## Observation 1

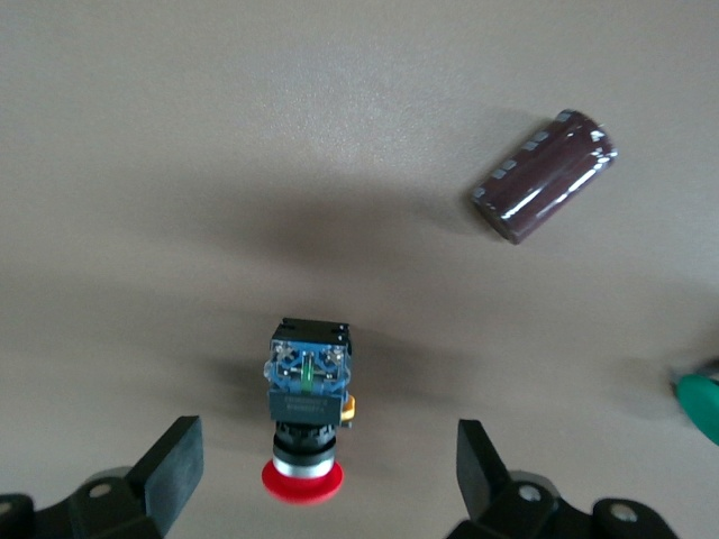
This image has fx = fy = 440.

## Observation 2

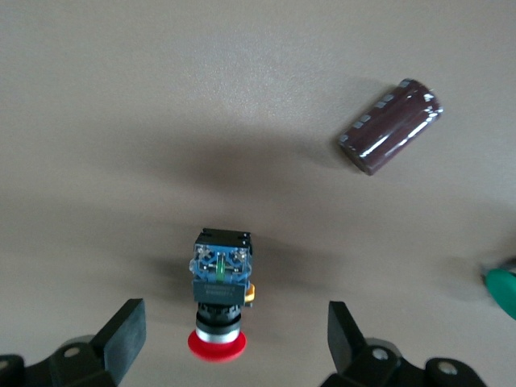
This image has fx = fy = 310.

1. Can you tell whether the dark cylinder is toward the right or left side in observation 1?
right
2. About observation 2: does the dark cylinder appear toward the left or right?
right
